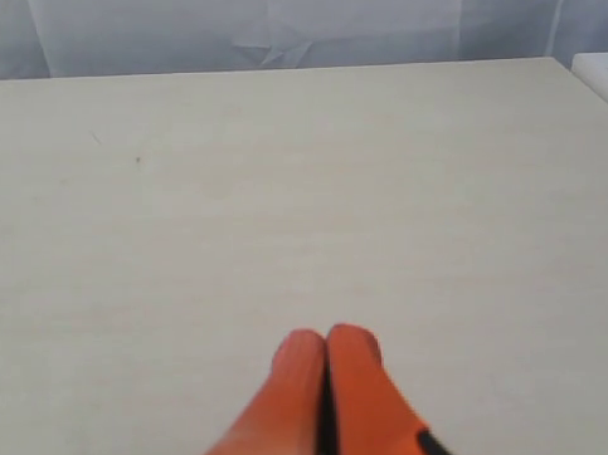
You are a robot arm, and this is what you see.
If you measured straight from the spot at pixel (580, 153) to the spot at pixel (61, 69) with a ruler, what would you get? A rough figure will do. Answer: 55 cm
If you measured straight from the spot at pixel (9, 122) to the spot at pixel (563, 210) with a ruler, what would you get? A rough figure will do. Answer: 48 cm
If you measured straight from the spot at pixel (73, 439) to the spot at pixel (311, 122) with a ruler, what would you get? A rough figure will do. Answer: 34 cm
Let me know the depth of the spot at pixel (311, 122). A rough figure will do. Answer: 57 cm
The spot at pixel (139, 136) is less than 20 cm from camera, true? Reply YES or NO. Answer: NO
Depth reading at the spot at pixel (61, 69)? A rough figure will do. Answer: 71 cm
